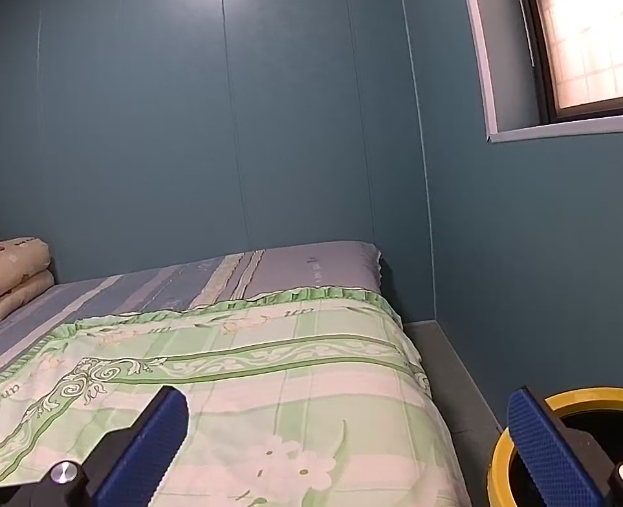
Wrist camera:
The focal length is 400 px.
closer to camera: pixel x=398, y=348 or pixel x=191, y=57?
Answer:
pixel x=398, y=348
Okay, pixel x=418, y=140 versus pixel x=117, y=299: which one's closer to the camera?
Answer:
pixel x=117, y=299
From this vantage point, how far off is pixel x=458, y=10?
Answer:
1.00 m
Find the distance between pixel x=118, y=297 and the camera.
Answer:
1.48 m
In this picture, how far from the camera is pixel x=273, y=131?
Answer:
1.79 m
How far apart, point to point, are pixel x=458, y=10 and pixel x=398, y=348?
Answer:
1.02 m
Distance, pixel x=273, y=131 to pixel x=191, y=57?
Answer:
0.58 m
